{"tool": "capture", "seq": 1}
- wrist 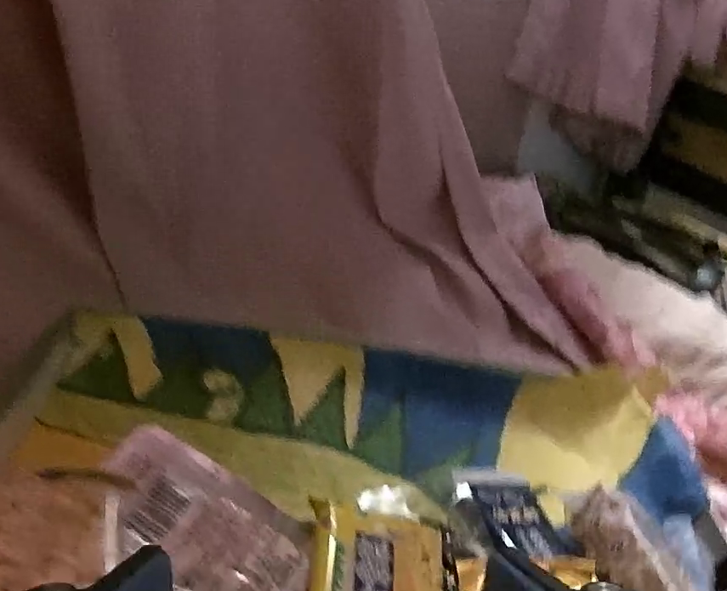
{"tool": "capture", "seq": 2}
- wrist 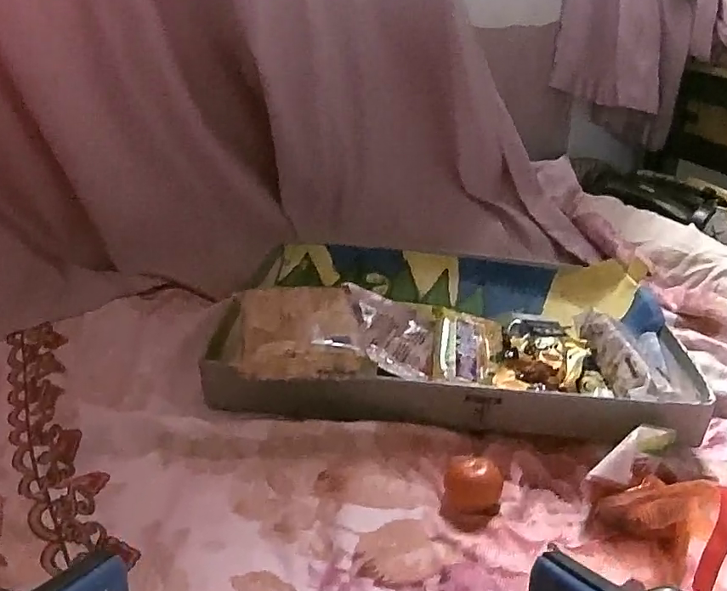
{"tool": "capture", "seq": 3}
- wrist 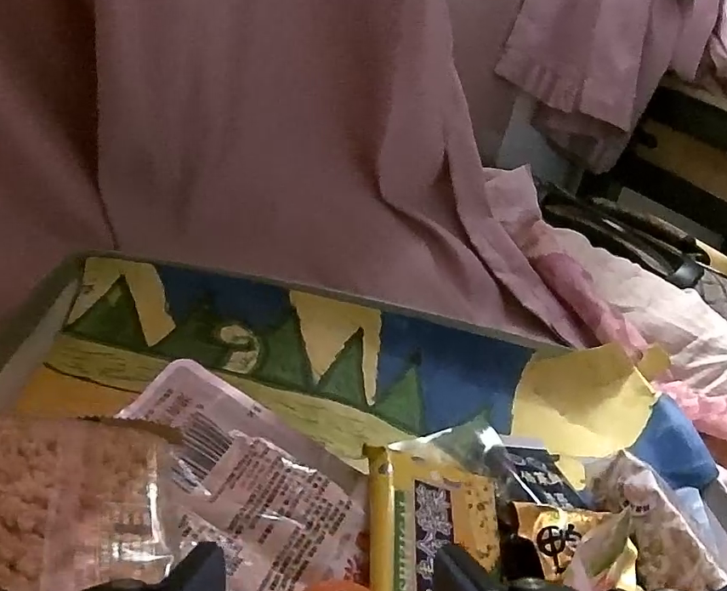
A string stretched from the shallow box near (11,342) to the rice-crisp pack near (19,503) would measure 14 centimetres.
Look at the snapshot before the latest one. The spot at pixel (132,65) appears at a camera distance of 55 centimetres.
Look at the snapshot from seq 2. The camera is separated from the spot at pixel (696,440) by 38 centimetres.
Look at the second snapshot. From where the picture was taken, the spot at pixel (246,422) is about 37 centimetres away.
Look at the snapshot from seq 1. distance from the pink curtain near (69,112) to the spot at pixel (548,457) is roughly 37 centimetres
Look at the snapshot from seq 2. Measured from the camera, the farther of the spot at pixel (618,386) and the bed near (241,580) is the spot at pixel (618,386).
